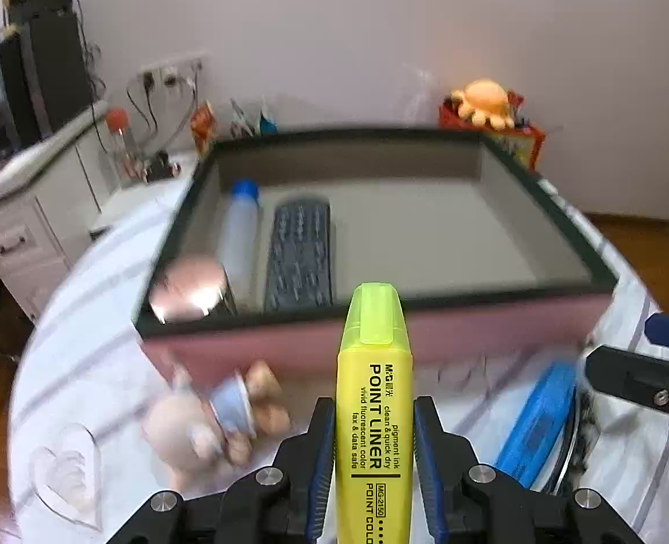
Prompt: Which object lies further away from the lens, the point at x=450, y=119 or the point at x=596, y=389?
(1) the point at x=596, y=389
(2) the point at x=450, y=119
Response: (2)

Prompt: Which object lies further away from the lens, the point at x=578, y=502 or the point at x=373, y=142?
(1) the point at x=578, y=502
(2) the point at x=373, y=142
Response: (2)

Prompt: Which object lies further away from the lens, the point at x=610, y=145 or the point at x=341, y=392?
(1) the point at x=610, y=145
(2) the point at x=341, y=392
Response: (1)

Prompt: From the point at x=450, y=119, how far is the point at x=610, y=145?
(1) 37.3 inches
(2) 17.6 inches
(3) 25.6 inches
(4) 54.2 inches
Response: (1)

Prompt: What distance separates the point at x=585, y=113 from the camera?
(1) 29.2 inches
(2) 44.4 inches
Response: (2)

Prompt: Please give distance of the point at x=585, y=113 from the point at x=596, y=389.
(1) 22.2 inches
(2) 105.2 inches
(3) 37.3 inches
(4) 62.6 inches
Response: (4)

